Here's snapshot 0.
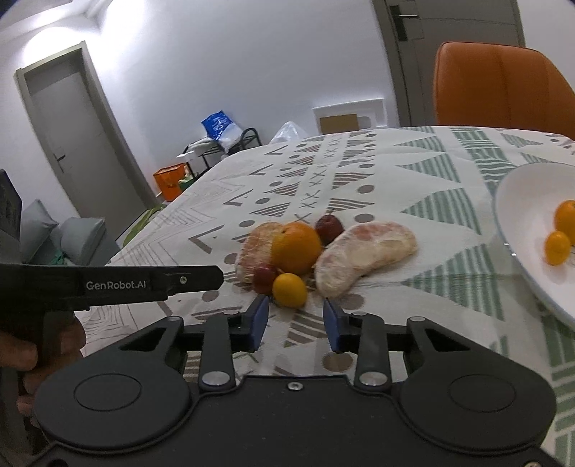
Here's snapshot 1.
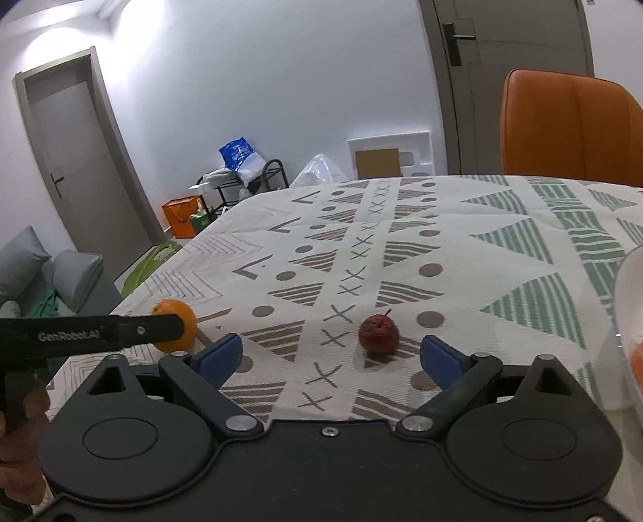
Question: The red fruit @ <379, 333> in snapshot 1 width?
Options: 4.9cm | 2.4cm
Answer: 2.4cm

